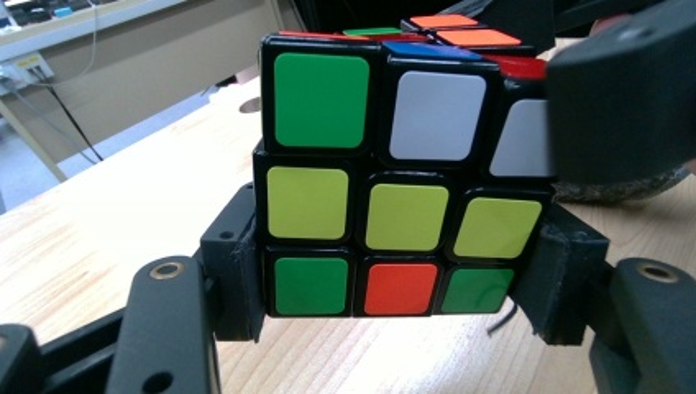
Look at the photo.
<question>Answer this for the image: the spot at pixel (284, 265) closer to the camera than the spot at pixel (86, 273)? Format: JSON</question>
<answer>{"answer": true}</answer>
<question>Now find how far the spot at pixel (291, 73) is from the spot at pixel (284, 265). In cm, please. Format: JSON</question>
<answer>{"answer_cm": 4.3}</answer>
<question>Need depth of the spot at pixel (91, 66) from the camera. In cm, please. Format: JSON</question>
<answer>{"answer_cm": 123.2}</answer>
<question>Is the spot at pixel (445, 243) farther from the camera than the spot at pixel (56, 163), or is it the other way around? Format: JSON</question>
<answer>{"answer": "spot at pixel (56, 163)"}</answer>
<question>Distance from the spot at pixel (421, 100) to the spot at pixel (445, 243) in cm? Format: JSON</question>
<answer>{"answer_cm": 3.4}</answer>
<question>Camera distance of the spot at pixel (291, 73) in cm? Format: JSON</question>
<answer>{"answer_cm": 6.4}</answer>
